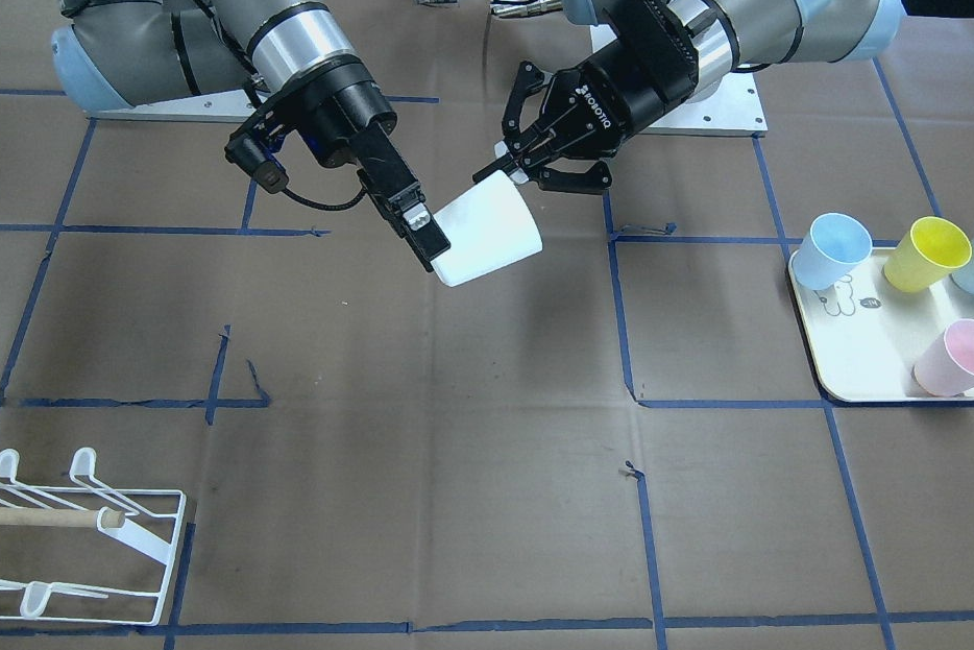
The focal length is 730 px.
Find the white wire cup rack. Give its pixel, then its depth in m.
(125, 573), 0.746 m
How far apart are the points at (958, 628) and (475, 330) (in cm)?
61.1
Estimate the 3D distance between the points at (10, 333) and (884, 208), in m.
1.160
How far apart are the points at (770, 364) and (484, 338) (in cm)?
35.7
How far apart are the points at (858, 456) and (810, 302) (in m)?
0.204
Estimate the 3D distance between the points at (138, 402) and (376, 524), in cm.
31.3
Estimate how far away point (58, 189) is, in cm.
98.4
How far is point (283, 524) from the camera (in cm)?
77.7
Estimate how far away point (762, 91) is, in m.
1.139
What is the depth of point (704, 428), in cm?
85.7
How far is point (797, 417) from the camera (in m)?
0.867
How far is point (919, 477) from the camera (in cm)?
83.6
